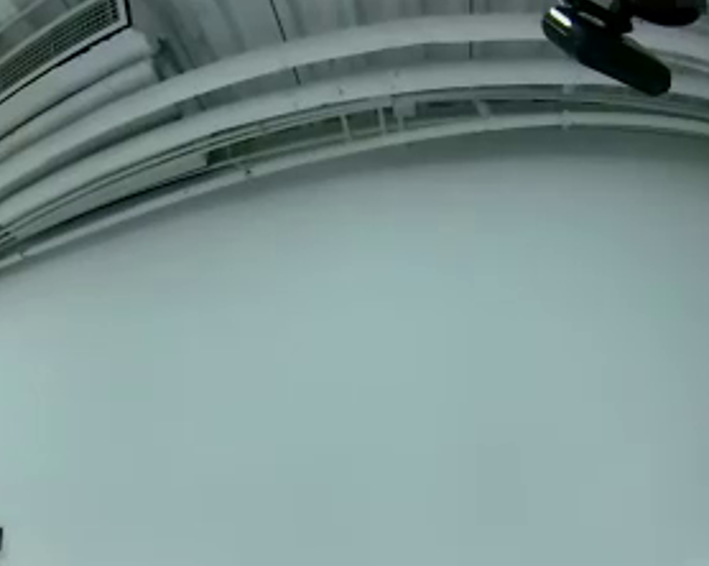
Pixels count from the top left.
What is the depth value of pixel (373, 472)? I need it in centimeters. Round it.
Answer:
89 cm
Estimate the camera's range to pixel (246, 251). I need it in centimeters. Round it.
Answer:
143 cm
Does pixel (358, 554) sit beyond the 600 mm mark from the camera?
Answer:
Yes
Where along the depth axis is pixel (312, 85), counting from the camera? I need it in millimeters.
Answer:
1317 mm
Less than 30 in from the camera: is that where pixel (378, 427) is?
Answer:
No
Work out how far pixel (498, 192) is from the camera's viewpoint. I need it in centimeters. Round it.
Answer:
142 cm
